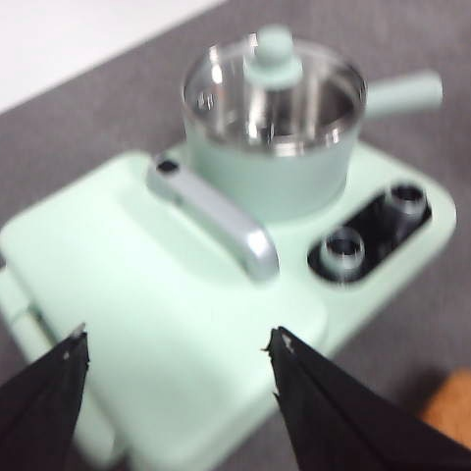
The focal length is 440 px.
Closer to the gripper's fingertips: the mint green hinged griddle or the lid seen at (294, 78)?
=> The mint green hinged griddle.
Which object is more distant from the gripper's fingertips, the pot seen at (248, 147) or the smooth matt mint knob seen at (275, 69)?
=> The smooth matt mint knob.
